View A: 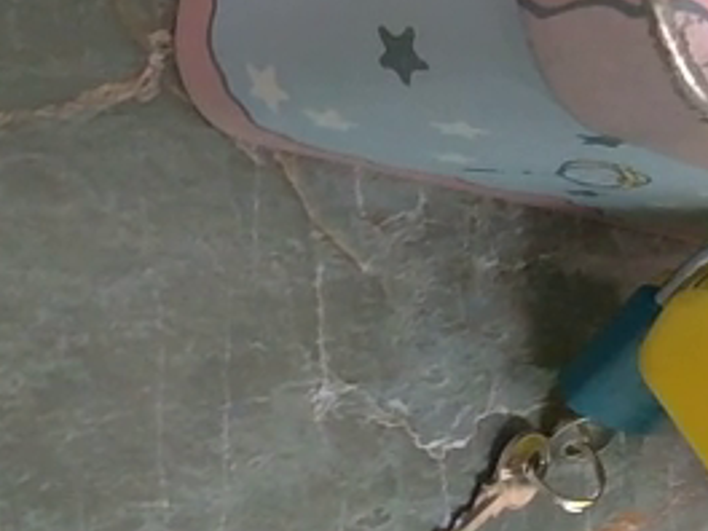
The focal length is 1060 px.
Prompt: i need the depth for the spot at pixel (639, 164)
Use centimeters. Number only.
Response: 11.9

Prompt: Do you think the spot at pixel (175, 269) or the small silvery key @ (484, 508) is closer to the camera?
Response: spot at pixel (175, 269)

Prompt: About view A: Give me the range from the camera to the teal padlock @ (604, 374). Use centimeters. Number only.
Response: 17.9

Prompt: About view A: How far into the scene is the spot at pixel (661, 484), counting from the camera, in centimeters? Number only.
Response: 21.6

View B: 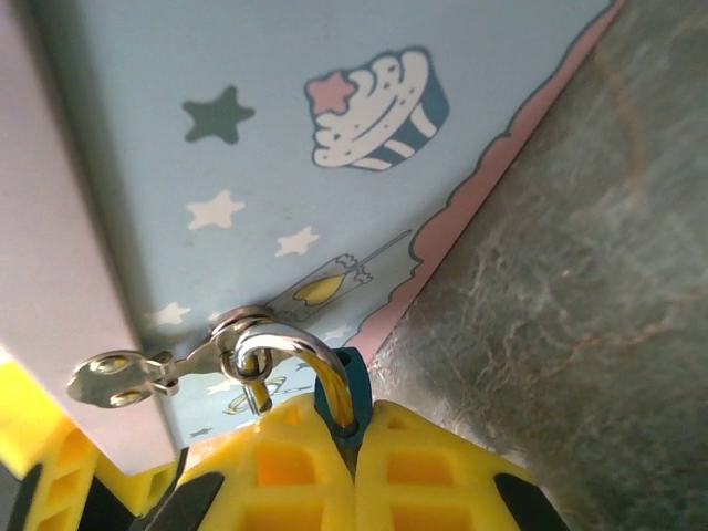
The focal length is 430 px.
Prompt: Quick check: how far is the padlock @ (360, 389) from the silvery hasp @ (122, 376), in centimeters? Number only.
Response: 4.3

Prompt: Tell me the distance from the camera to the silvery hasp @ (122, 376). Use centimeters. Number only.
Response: 7.5

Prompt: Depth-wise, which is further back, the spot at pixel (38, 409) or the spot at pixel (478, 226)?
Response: spot at pixel (38, 409)

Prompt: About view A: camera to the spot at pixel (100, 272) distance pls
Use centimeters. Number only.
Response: 13.5

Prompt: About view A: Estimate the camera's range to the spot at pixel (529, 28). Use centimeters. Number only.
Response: 9.4

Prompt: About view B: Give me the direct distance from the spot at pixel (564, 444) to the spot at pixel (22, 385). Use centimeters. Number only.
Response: 13.5

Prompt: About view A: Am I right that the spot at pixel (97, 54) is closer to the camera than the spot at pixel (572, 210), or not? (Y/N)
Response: Y

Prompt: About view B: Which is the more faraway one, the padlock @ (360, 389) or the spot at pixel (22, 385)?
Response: spot at pixel (22, 385)

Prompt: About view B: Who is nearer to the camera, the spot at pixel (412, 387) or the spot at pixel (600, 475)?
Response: spot at pixel (600, 475)

